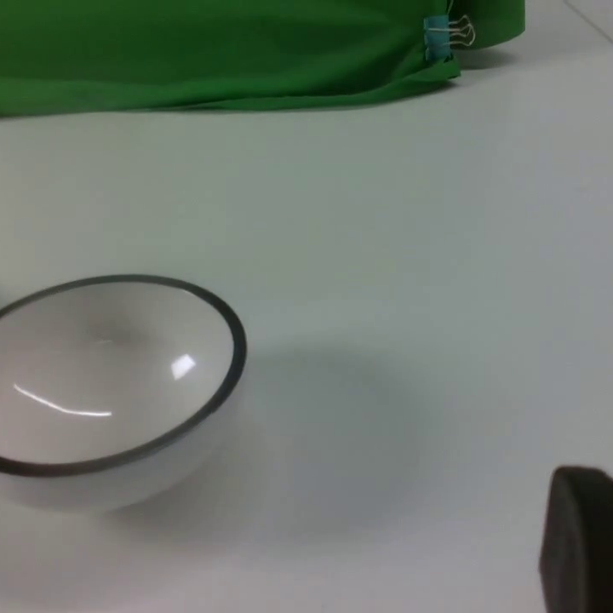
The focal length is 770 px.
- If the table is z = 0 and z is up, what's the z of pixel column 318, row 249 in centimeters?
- 0.0 centimeters
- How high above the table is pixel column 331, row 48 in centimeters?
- 4.0 centimeters
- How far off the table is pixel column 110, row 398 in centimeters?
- 2.1 centimeters
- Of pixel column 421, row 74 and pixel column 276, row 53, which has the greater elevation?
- pixel column 276, row 53
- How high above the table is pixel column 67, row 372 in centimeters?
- 3.0 centimeters
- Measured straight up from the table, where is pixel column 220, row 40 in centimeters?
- 5.1 centimeters
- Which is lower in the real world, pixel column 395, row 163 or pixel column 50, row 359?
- pixel column 395, row 163
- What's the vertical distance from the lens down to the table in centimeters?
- 23.9 centimeters
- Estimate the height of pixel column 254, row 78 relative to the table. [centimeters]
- 2.1 centimeters
